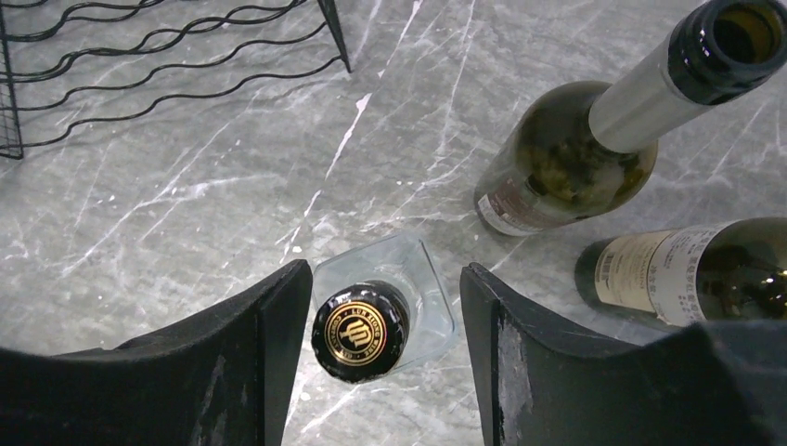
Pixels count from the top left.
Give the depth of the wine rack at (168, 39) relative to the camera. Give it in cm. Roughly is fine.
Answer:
43 centimetres
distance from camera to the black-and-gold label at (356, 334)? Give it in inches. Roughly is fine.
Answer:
5 inches
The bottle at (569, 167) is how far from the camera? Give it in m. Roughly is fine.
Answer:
0.20 metres
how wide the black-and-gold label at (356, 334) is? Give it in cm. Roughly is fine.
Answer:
2 centimetres
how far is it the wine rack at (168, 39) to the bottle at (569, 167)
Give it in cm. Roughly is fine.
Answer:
44 centimetres
